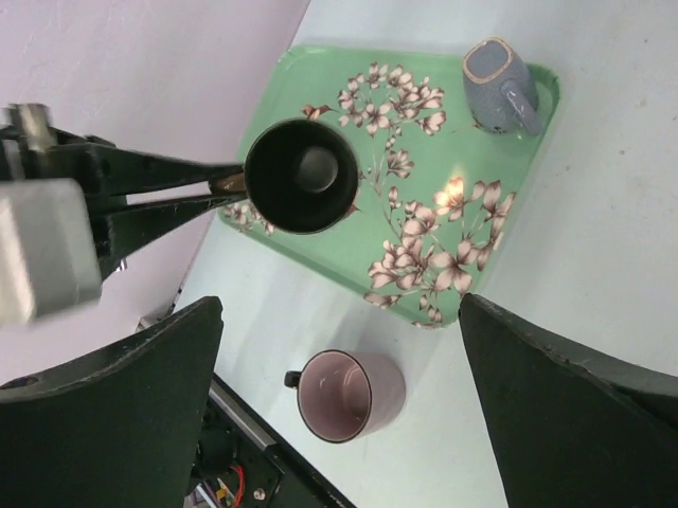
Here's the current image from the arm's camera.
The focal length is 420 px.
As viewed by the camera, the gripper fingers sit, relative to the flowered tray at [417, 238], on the left.
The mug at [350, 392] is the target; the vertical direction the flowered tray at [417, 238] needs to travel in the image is down.
